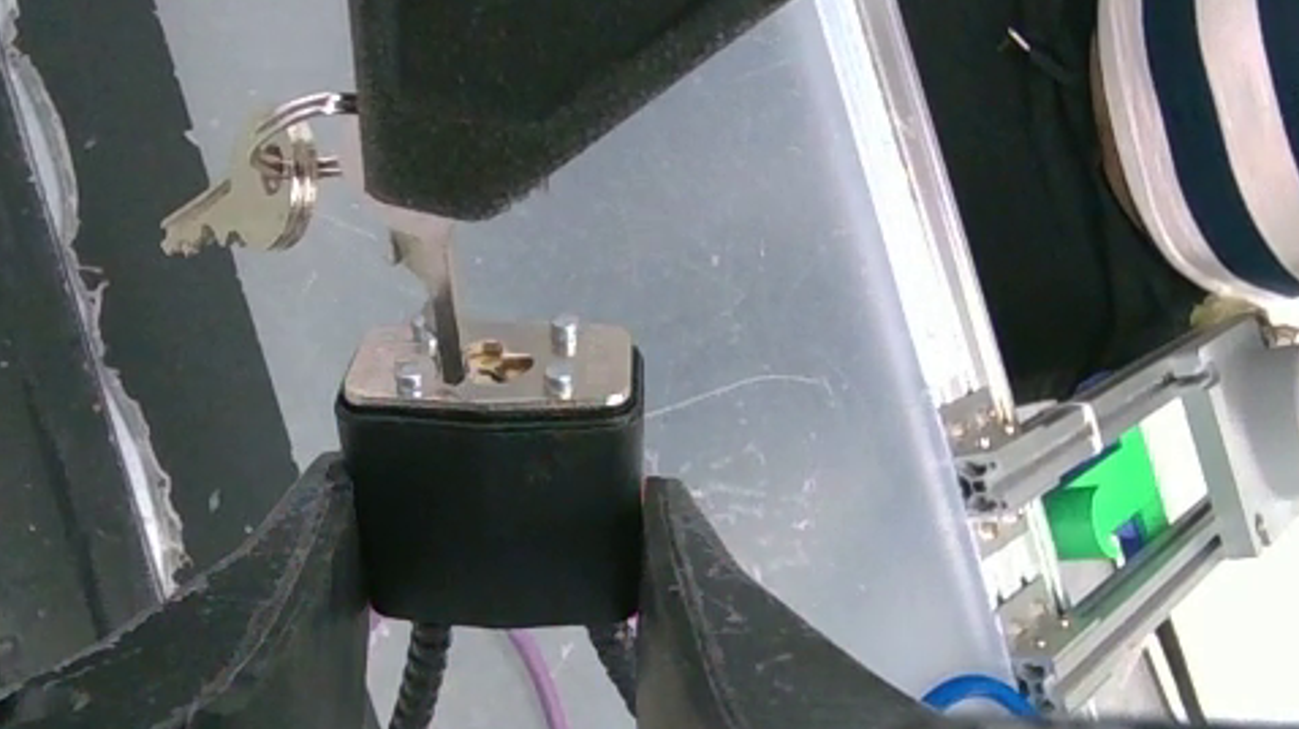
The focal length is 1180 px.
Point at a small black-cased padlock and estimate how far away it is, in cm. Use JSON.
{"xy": [498, 461], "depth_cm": 12.4}
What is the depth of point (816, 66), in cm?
64.3
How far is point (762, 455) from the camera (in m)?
0.56
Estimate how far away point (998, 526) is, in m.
0.68
